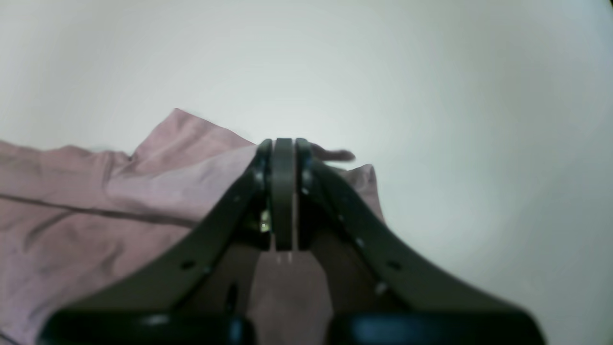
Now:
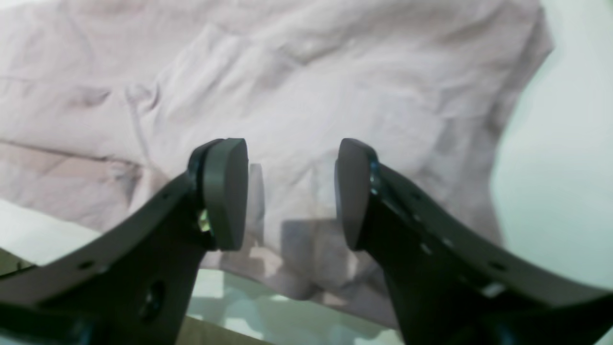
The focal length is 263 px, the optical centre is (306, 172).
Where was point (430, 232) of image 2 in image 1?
on the gripper
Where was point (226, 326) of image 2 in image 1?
out of view
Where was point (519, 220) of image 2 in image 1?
out of view
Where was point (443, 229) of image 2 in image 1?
on the gripper
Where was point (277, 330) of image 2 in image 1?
out of view
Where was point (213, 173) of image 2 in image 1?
moved
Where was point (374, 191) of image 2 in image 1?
on the gripper
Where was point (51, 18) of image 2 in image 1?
out of view
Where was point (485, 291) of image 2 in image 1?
on the gripper
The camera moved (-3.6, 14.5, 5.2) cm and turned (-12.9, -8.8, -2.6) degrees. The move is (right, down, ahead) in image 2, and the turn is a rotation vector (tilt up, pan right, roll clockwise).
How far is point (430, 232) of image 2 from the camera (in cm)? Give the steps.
In image 1: it moves with the camera, so can't triangulate
Depth ≈ 6.2 cm
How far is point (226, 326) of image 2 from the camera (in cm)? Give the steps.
In image 1: out of view, so can't triangulate
Depth ≈ 17.5 cm
